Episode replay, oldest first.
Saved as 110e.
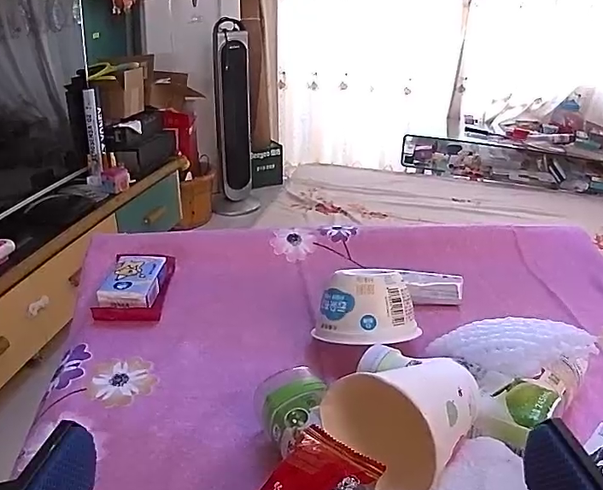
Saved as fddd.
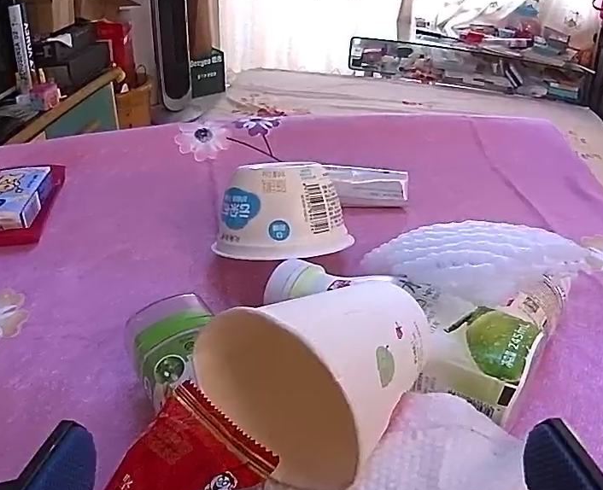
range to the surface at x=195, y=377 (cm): 20.3
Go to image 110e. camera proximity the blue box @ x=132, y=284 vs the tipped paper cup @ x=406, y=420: tipped paper cup
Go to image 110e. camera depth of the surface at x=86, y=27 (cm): 215.4
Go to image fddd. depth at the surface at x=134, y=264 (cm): 35.8
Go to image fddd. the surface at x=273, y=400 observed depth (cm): 18.1
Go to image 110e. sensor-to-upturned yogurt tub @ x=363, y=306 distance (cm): 40.6
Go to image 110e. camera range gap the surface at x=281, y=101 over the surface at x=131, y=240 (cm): 238.2
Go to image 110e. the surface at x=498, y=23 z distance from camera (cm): 259.2
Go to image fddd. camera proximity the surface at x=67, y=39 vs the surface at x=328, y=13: surface at x=67, y=39
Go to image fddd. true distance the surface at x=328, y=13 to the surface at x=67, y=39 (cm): 144.6
